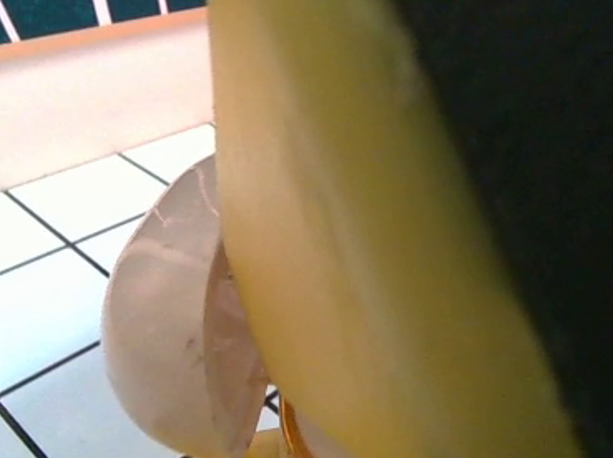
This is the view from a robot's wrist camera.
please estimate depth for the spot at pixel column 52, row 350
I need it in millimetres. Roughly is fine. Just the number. 384
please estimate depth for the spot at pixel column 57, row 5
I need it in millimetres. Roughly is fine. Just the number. 499
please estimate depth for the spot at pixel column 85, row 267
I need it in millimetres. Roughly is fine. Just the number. 449
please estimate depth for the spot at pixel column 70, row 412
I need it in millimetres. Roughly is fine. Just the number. 347
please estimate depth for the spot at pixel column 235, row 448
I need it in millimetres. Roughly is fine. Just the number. 73
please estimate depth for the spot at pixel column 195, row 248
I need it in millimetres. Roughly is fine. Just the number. 70
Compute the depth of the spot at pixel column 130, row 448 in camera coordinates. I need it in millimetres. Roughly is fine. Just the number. 328
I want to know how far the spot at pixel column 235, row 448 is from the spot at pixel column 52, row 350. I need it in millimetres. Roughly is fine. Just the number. 343
